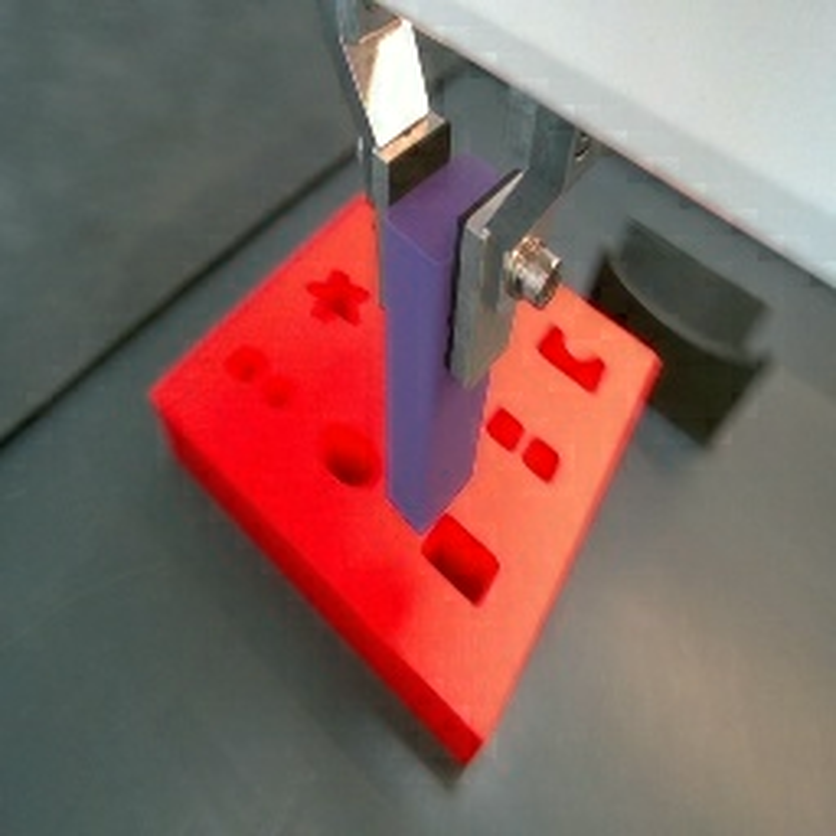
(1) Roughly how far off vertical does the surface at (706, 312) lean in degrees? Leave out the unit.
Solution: 38
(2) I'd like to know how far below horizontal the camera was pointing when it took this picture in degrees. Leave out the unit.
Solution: 53
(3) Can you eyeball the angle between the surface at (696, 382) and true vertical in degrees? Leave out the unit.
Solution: 0
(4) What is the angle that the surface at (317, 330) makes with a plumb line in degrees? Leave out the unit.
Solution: 89
